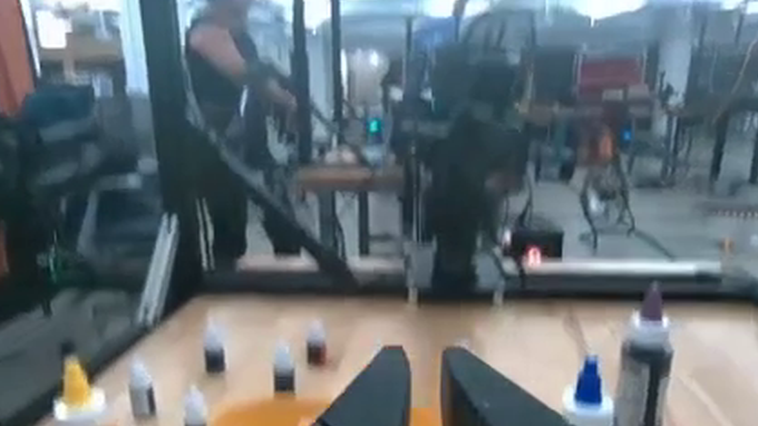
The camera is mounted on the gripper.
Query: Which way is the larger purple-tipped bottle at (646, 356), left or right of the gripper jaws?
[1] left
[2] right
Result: 2
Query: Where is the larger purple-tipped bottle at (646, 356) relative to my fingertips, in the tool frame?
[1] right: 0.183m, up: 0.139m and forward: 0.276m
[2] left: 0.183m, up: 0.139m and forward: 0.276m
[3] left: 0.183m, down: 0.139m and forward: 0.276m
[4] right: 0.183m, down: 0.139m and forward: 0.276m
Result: 4
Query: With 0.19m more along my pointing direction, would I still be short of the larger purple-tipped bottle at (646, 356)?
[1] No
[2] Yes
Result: 2
